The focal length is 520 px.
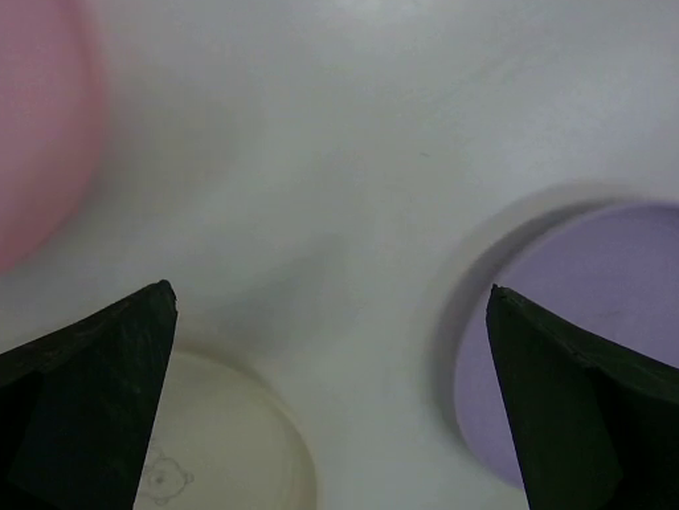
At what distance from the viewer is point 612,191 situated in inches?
10.83

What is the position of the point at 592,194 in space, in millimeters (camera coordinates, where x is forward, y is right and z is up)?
(274, 137, 33)

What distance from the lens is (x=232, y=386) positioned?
0.947ft

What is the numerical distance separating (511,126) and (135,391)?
0.697ft

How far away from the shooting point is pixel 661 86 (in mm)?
256

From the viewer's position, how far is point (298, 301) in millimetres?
281

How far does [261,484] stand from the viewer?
12.48 inches

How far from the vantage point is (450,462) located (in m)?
0.335

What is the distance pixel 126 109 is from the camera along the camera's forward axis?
237mm

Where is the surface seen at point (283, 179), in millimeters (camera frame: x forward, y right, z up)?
(256, -27, 37)

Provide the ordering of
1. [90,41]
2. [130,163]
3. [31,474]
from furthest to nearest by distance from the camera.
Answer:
[130,163]
[90,41]
[31,474]

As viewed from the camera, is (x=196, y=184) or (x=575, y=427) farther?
(x=196, y=184)

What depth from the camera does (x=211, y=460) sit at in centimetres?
30.8

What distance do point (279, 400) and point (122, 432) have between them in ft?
0.629

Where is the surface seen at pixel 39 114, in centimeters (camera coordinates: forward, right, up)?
(22.9, -13.2, 6.2)

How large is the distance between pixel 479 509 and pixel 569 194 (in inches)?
8.76

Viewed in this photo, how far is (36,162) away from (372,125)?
15.5cm

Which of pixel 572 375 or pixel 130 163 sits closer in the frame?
pixel 572 375

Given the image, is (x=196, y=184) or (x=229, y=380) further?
(x=229, y=380)

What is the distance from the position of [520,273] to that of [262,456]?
0.181 m

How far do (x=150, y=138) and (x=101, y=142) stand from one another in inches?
0.83

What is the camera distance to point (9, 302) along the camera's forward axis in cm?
26.6

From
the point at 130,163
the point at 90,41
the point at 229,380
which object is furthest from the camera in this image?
the point at 229,380
